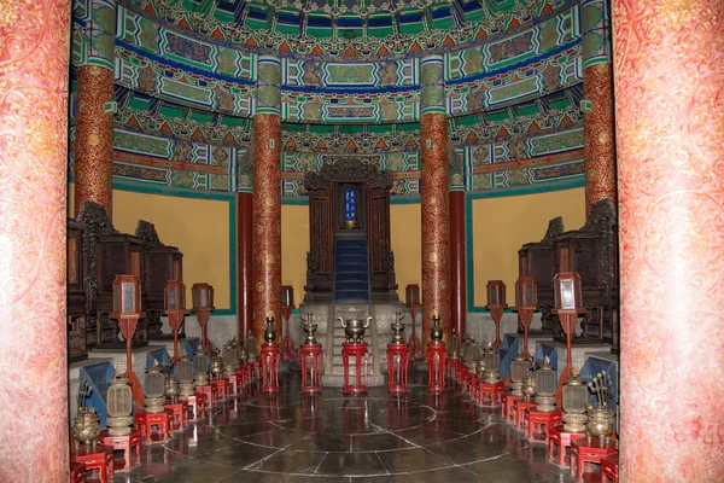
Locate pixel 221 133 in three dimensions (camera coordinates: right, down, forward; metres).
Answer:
(-3.11, -2.39, 13.98)

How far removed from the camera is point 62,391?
337 centimetres

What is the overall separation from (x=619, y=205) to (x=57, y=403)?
3.16 m

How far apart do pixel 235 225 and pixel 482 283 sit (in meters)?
5.66

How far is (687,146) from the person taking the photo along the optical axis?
10.0 ft

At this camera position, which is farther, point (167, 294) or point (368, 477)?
point (167, 294)

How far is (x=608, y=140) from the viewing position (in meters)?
9.27

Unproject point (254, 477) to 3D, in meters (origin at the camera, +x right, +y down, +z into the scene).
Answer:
(-0.84, 1.83, 4.89)

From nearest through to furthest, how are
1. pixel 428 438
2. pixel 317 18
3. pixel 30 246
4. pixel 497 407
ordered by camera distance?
1. pixel 30 246
2. pixel 428 438
3. pixel 497 407
4. pixel 317 18

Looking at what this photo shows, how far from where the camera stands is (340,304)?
1184 centimetres

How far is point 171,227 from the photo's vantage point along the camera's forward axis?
1330 centimetres

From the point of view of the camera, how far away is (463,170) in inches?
562

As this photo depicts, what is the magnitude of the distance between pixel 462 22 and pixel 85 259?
857cm

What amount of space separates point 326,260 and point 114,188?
15.1 feet

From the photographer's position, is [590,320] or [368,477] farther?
[590,320]

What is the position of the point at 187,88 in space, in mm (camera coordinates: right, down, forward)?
(-3298, -2887, 11938)

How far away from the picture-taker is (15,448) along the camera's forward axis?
10.3 feet

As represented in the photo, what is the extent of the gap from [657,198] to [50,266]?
3.12 metres

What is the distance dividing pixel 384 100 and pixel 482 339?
5537 mm

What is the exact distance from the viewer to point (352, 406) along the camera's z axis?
305 inches

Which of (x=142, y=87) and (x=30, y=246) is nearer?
(x=30, y=246)

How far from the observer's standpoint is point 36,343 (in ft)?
10.7

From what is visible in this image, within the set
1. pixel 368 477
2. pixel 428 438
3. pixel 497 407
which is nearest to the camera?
pixel 368 477
